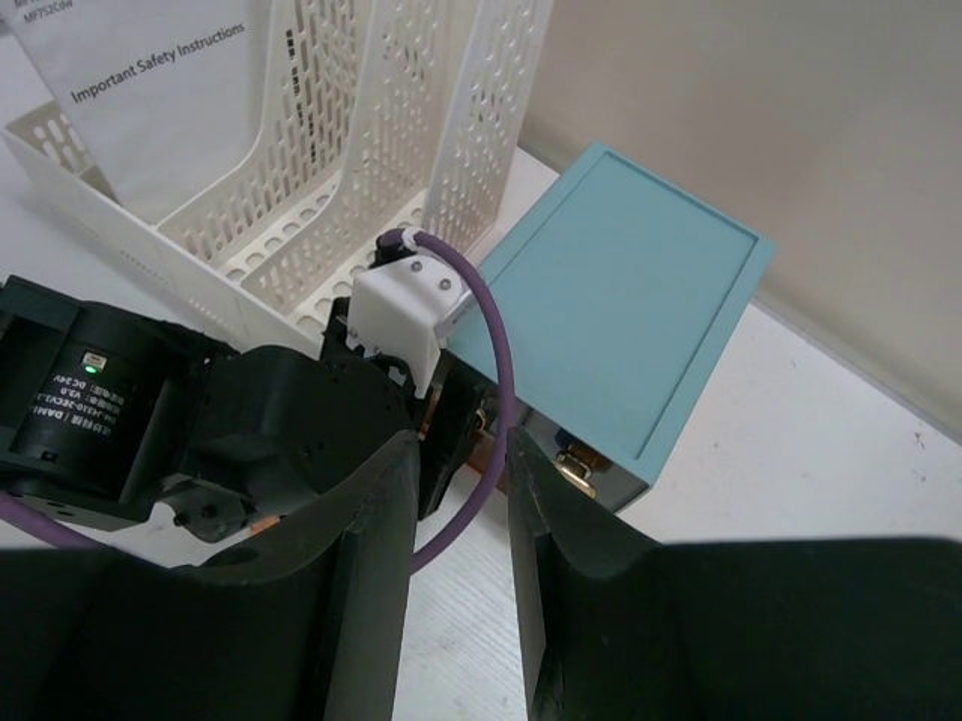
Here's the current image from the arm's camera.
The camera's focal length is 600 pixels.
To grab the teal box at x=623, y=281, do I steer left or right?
Right
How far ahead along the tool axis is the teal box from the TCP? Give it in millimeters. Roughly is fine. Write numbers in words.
Two hundred nineteen millimetres
